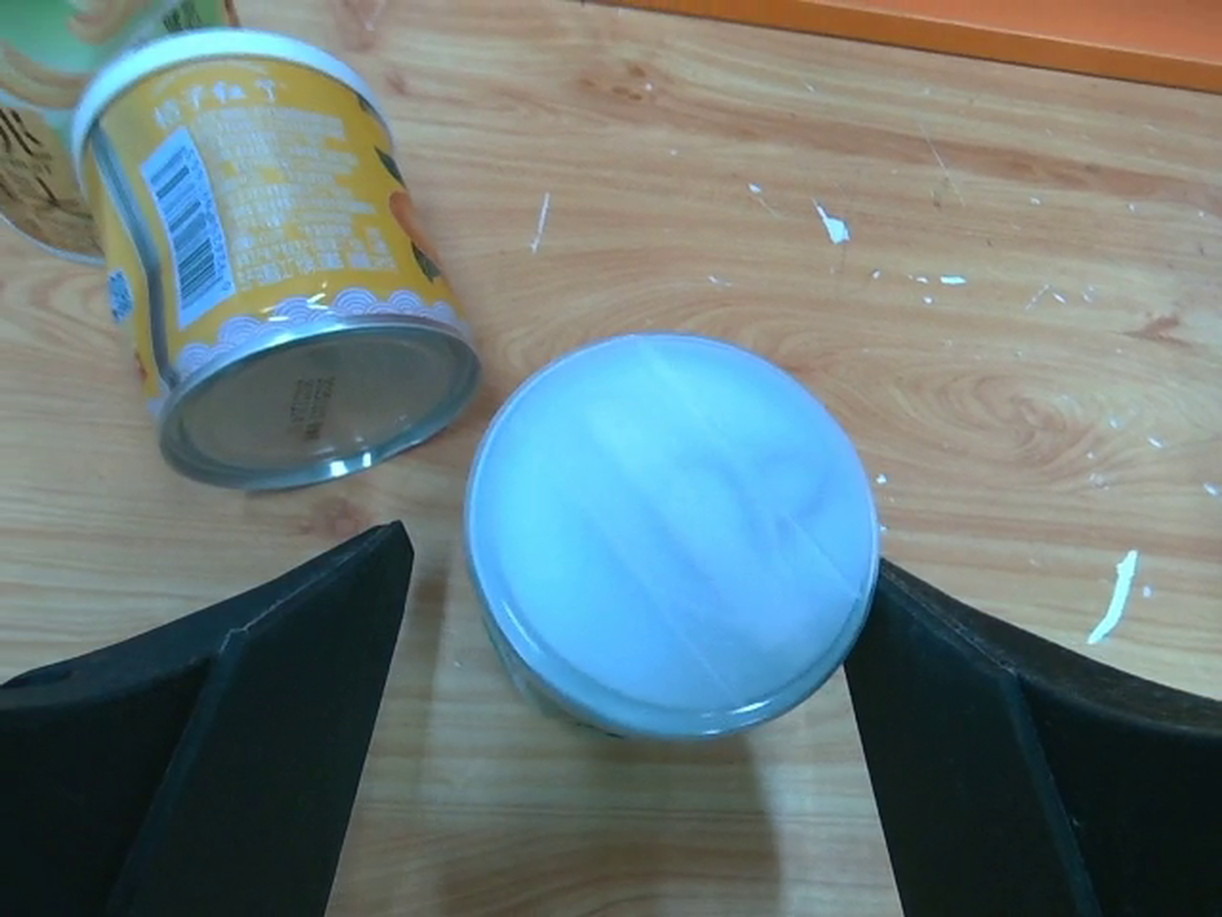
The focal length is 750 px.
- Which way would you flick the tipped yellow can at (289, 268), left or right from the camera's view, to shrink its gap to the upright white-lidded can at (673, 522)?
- right
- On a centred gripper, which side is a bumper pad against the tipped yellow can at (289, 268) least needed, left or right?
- right
